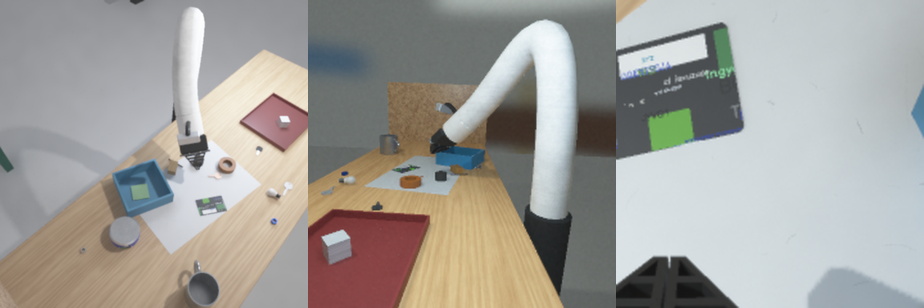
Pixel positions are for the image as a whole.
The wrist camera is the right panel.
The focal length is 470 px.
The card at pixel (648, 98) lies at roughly 21.7cm from the camera.
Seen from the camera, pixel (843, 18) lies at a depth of 21.9cm.
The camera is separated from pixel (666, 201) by 20.1cm.
